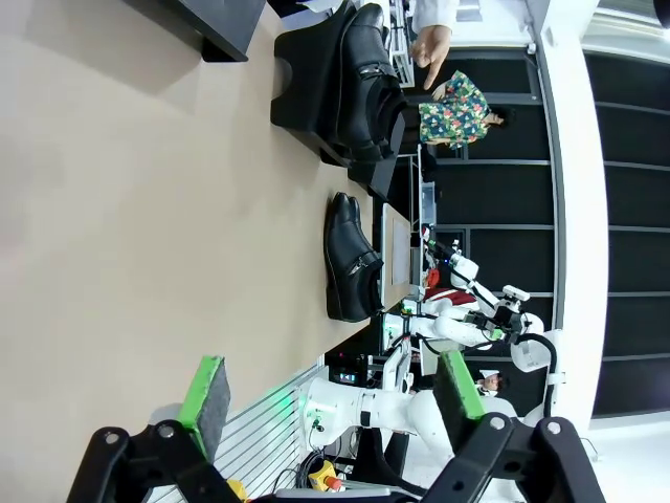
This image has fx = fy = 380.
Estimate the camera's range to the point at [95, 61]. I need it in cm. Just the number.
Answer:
23.1
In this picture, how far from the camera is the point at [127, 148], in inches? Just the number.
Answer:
11.0
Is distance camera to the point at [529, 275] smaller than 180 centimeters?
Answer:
Nope.
